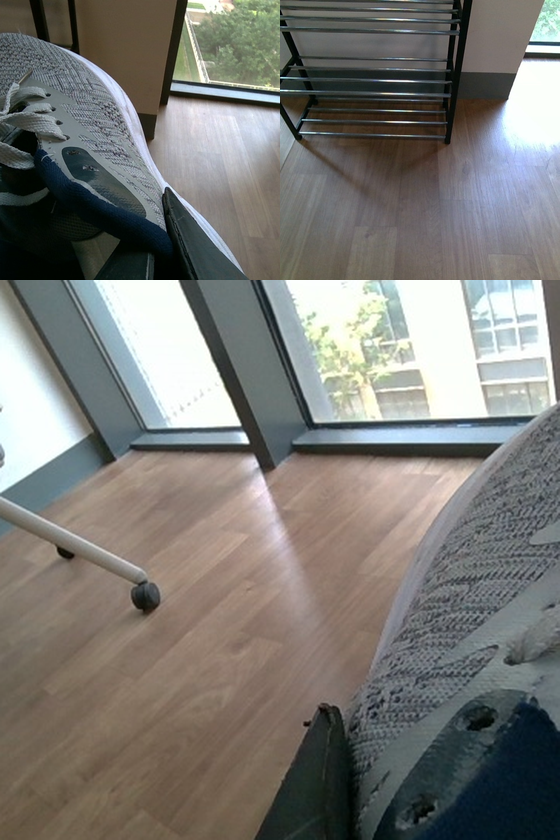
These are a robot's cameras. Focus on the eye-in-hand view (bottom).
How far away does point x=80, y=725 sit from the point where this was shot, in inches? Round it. 43 inches.
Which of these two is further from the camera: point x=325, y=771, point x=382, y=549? Point x=382, y=549.
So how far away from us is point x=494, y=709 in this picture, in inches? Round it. 3 inches.
